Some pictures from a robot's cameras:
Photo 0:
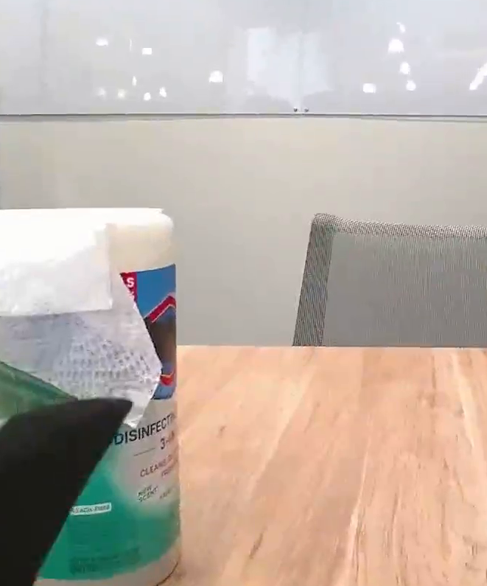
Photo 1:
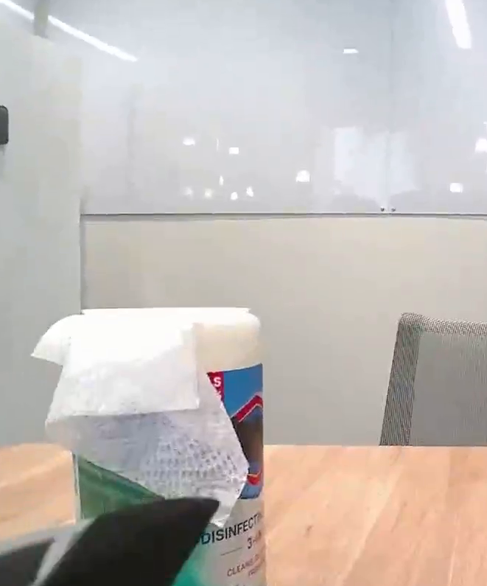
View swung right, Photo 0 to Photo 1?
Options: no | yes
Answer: no
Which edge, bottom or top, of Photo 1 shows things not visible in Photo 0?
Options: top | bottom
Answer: top
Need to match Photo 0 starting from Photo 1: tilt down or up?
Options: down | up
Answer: down
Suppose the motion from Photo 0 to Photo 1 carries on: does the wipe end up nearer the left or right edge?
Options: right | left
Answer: right
